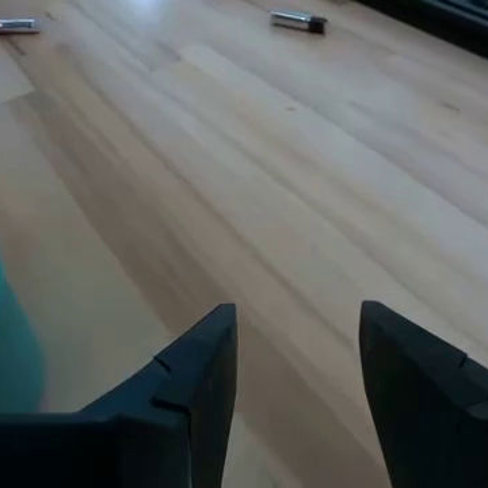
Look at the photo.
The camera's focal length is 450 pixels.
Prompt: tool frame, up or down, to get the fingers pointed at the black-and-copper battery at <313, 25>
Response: Up

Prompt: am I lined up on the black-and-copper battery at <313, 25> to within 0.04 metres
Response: Nope

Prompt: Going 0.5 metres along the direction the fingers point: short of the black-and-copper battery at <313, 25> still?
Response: Nope

